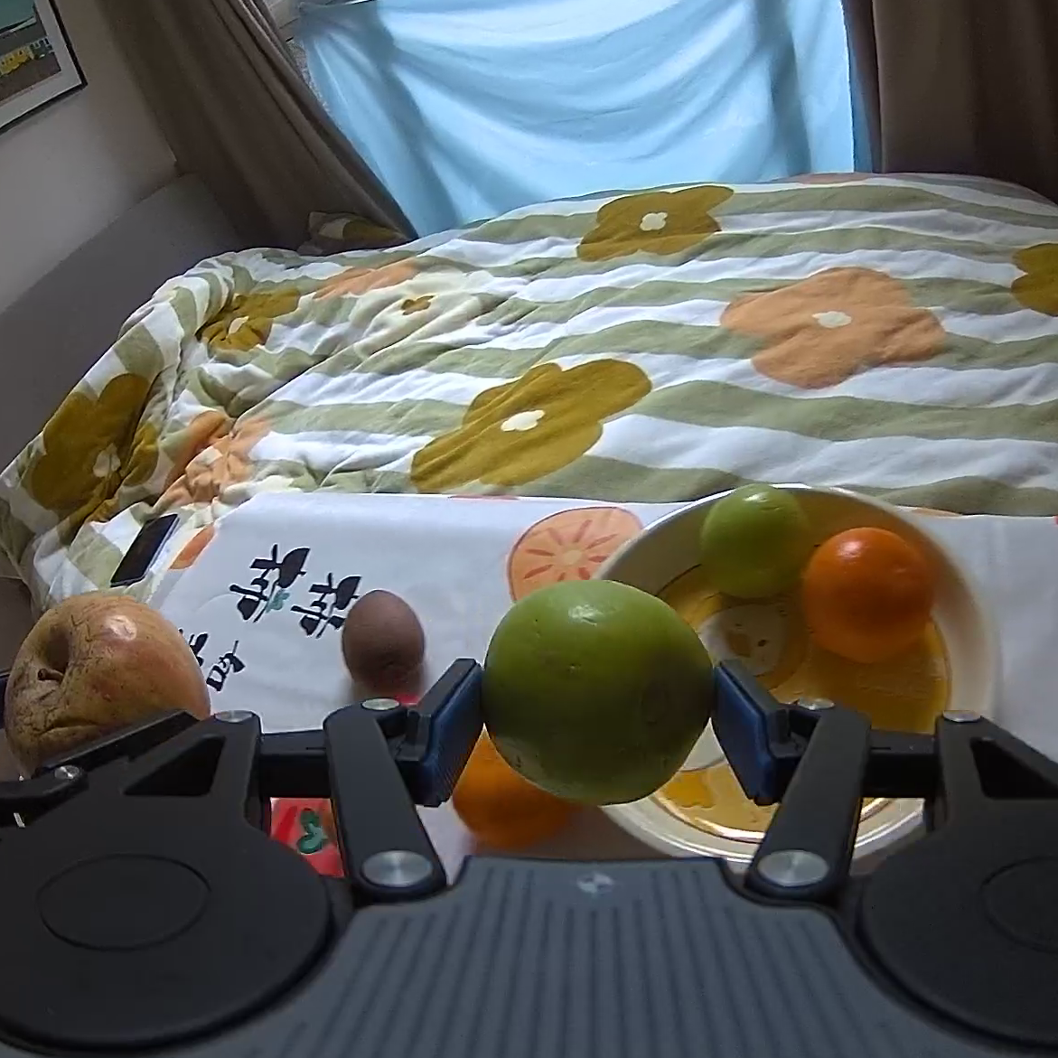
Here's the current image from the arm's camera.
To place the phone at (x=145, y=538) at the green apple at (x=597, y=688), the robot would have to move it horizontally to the right in the image.
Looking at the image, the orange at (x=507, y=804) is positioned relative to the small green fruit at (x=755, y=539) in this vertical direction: down.
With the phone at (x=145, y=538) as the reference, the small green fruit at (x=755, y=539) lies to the right in the picture.
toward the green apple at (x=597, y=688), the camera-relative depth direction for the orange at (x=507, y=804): closer
